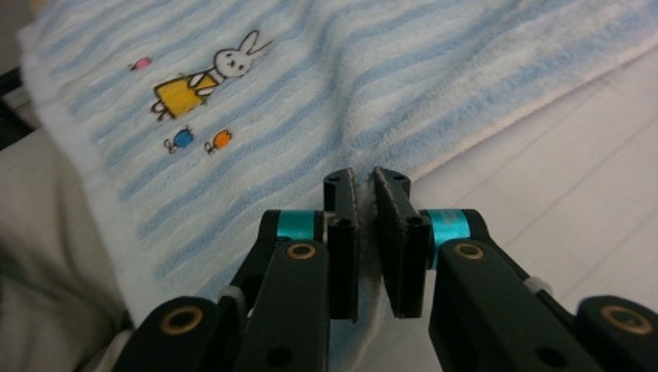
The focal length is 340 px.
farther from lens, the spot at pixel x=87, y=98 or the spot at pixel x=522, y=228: spot at pixel x=87, y=98
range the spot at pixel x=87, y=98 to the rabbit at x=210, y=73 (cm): 5.5
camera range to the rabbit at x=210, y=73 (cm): 14.4
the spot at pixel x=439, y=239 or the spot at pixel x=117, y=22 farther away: spot at pixel x=117, y=22
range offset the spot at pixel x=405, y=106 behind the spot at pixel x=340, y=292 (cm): 4.1
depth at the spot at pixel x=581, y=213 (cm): 10.7
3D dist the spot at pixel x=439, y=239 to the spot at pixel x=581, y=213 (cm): 6.4
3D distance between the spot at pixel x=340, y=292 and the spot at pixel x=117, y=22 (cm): 18.1
